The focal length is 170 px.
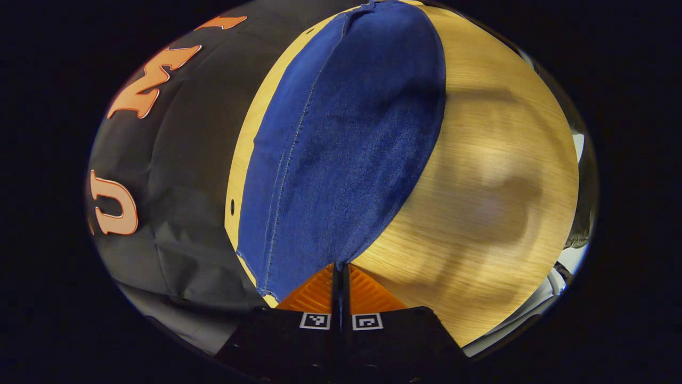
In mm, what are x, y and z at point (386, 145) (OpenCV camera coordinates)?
(36, -44, 122)

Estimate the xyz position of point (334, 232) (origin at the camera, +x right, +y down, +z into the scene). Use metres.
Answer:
(-0.005, 0.039, 0.155)

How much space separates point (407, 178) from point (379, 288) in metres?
0.09

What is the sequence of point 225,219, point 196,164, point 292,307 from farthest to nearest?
1. point 225,219
2. point 196,164
3. point 292,307

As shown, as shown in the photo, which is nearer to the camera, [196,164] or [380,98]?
[380,98]

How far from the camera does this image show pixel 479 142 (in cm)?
7.8

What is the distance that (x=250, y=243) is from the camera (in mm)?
327

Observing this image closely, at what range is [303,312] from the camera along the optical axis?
66mm

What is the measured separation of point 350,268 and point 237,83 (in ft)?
2.75

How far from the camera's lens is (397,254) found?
11.6cm

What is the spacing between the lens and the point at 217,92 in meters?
0.43

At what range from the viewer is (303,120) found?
197 millimetres

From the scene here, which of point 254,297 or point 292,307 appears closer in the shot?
point 292,307

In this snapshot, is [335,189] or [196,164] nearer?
[335,189]

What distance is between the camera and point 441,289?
87mm

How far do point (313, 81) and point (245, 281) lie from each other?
952 millimetres

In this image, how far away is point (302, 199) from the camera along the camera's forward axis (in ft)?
0.62

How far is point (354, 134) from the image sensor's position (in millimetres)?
147

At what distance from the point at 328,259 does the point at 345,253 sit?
2.4 cm

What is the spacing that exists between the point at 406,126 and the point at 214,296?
2.946ft

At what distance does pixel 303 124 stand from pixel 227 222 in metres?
0.64

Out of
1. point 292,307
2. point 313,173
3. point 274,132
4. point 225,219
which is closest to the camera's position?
point 292,307

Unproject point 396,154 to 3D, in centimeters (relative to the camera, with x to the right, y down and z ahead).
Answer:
(4.2, -3.5, 11.8)
